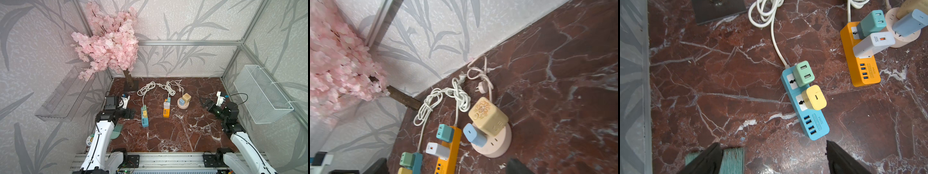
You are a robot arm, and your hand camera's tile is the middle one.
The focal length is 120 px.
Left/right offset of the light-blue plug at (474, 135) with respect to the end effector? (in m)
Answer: right 0.06
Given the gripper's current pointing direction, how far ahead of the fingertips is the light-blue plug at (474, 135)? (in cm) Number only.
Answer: 15
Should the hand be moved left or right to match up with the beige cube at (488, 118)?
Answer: right
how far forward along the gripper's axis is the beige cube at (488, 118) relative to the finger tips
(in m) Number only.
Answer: 0.14
